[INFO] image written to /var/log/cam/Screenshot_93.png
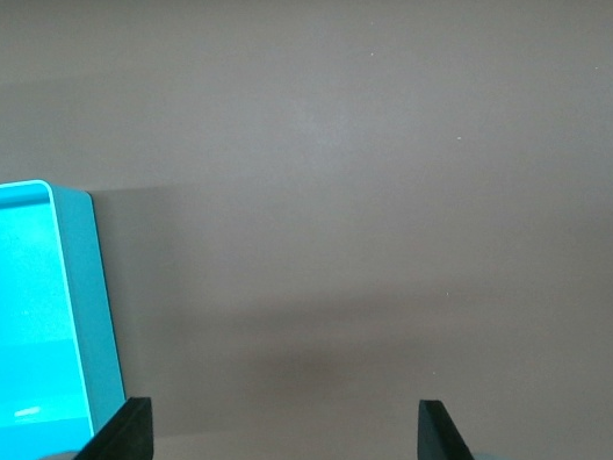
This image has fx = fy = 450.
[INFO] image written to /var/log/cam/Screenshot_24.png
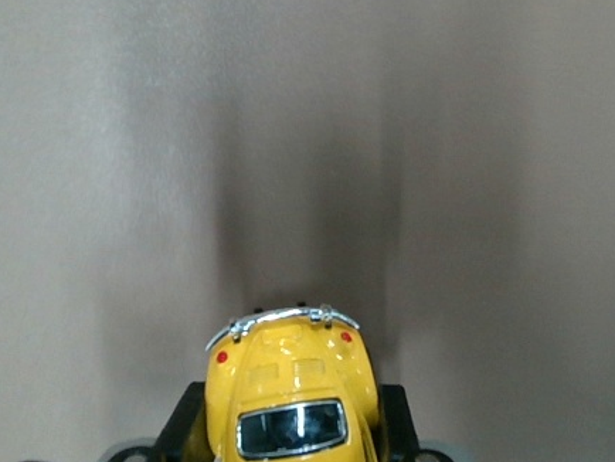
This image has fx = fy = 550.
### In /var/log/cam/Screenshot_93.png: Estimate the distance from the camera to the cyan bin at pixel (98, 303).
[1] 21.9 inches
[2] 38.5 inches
[1]

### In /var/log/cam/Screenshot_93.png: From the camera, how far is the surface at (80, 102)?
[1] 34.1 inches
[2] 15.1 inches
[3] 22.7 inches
[3]

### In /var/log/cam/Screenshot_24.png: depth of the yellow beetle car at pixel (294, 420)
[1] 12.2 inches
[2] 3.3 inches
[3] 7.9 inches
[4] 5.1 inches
[4]

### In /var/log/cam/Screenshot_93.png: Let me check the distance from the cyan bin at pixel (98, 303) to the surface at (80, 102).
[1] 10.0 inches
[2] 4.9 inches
[1]

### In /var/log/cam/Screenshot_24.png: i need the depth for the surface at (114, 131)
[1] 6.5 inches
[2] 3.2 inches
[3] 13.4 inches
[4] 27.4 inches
[1]

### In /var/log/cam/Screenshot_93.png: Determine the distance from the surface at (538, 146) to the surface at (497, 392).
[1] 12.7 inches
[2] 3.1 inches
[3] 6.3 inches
[1]

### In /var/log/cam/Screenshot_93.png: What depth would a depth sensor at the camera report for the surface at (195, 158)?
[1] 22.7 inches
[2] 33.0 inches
[1]

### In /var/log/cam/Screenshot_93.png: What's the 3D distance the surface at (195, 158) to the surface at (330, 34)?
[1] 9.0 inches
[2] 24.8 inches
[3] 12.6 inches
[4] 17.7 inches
[1]

